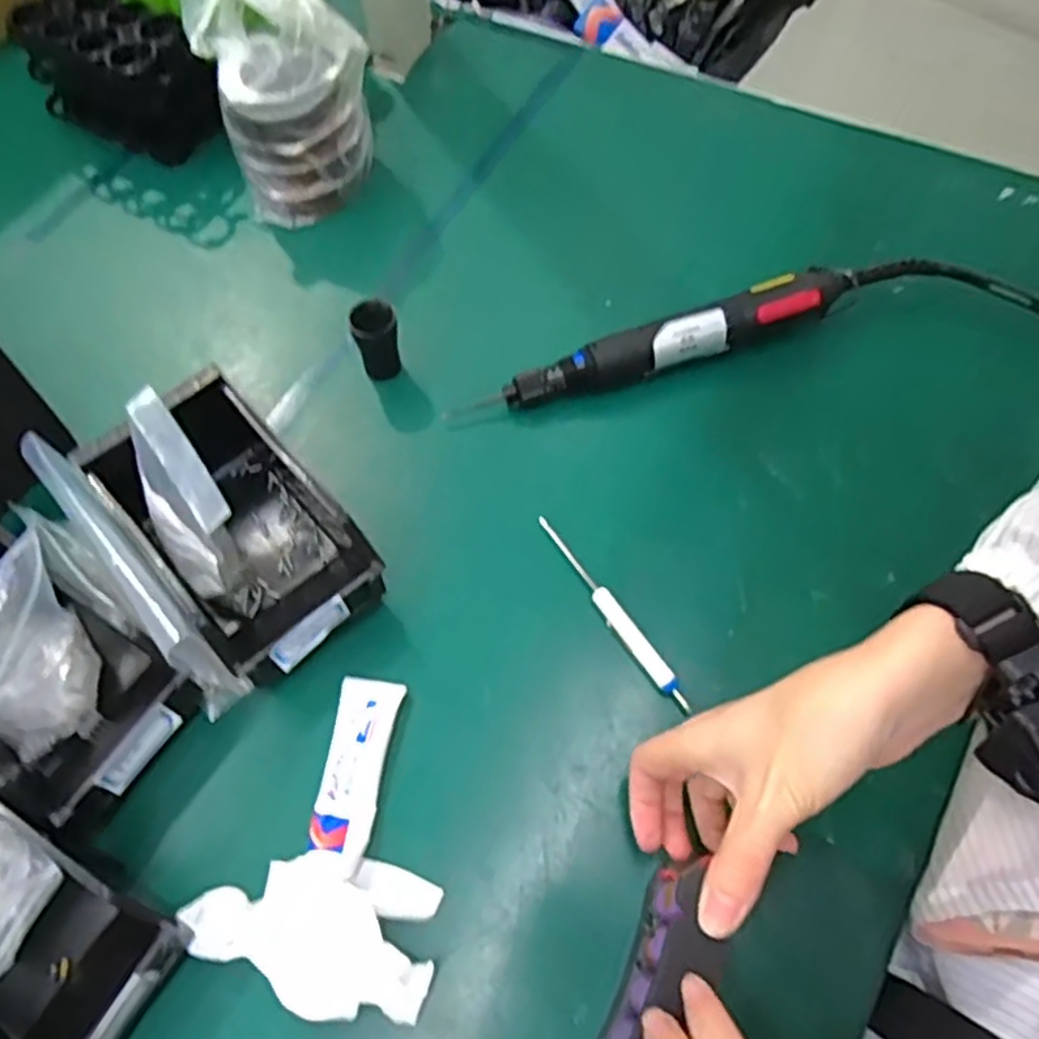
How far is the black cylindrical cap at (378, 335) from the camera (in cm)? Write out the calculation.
Endpoints: (370, 298), (384, 383)
Real span ≈ 6.0 cm
Span in the image = √((384 - 370)² + (383 - 298)²) = 86 px
Focal length ≈ 780 px
Distance = focal length × real span / span in the image = 780 × 6.0 / 86 = 54.4 cm
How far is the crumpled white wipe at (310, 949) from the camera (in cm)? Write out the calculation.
Endpoints: (189, 937), (434, 964)
Real span ≈ 12.8 cm
Span in the image = √((434 - 189)² + (964 - 937)²) = 246 px
Distance = focal length × real span / span in the image = 780 × 12.8 / 246 = 40.6 cm
